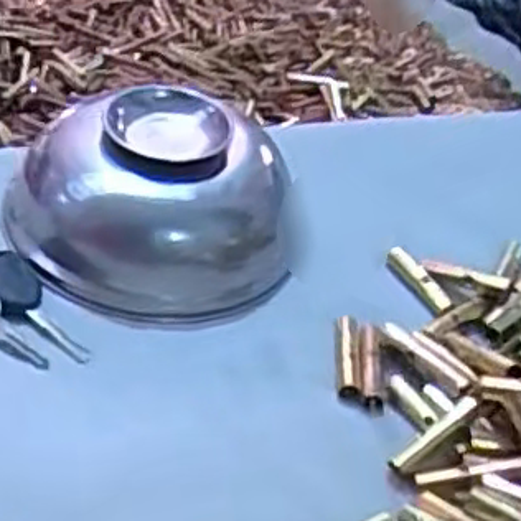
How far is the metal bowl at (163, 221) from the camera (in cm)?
46.2
